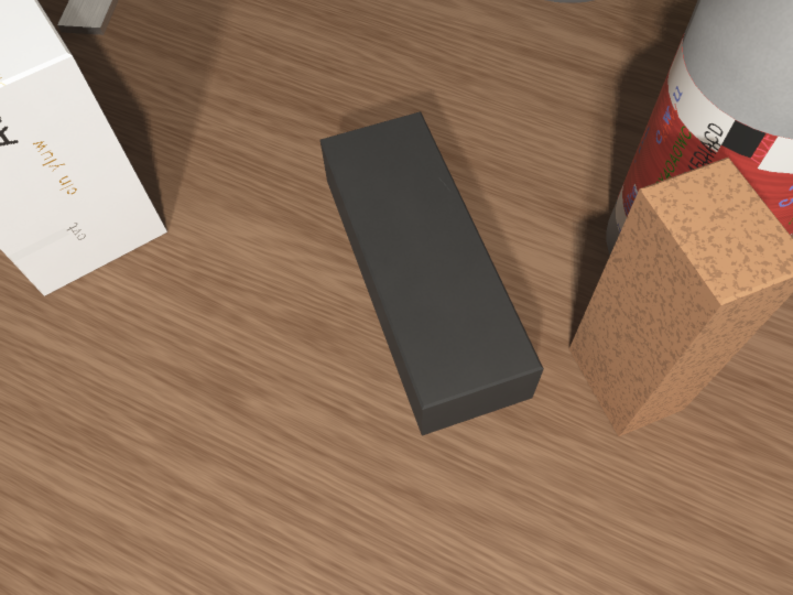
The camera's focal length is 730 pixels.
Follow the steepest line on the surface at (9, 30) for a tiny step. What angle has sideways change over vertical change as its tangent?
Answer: 90 degrees.
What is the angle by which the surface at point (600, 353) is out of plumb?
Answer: 0 degrees.
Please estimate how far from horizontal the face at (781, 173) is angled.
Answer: 90 degrees.
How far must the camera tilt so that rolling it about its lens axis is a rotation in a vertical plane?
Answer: 61 degrees.
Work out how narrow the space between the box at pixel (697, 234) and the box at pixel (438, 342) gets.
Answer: 0.019 m.
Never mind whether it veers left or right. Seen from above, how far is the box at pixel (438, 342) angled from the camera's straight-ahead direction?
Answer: 16 degrees.
